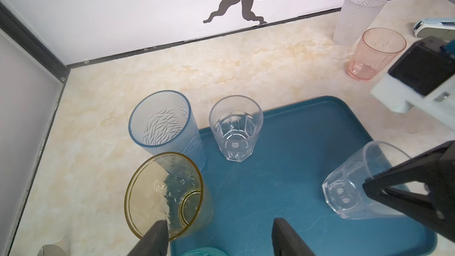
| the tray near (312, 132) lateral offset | right: 19 cm |
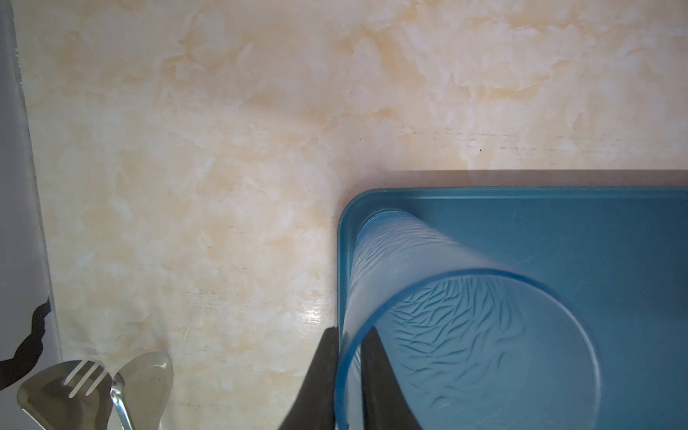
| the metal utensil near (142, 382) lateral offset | left: 18 cm |
